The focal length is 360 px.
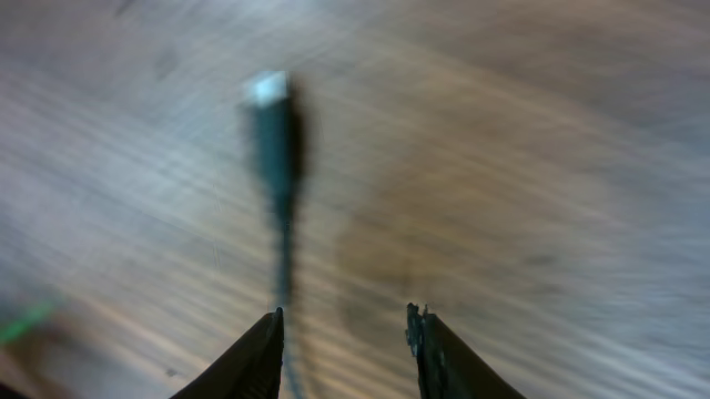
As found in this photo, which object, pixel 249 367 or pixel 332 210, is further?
pixel 332 210

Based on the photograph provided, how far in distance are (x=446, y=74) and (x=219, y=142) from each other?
0.065 meters

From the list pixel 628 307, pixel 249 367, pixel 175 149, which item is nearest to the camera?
pixel 249 367

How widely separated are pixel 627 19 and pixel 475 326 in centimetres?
8.1

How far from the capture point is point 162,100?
0.103 meters

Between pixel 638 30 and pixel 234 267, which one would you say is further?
pixel 234 267

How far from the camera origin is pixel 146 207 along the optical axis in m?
0.123

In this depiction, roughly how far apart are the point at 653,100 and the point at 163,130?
121 mm

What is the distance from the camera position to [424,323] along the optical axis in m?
0.088

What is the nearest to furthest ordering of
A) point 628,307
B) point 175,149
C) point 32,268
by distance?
point 628,307 < point 175,149 < point 32,268

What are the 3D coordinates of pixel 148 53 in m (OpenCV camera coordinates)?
(-0.056, -0.040, 0.098)

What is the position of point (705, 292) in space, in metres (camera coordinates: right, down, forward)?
(0.080, 0.021, 0.081)

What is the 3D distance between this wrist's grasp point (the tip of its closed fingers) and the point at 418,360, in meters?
0.020

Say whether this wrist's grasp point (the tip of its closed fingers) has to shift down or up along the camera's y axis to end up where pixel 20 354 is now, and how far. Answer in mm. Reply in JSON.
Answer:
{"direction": "down", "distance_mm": 55}

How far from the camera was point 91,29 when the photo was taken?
101mm

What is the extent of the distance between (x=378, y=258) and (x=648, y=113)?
0.069m

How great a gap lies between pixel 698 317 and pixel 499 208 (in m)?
0.052

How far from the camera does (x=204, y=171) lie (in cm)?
10.9

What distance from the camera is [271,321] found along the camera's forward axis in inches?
3.32

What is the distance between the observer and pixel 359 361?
0.123m

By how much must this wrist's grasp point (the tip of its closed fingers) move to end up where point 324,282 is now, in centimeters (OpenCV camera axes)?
(-0.8, -0.9, 1.8)

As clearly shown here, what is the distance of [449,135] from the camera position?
83 mm

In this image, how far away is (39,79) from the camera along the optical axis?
114 millimetres

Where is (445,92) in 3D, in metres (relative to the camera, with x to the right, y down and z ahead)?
(0.021, -0.024, 0.080)

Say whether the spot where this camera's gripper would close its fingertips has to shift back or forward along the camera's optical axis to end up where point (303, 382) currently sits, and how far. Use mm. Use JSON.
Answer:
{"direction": "forward", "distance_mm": 43}

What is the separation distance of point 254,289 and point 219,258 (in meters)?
0.016
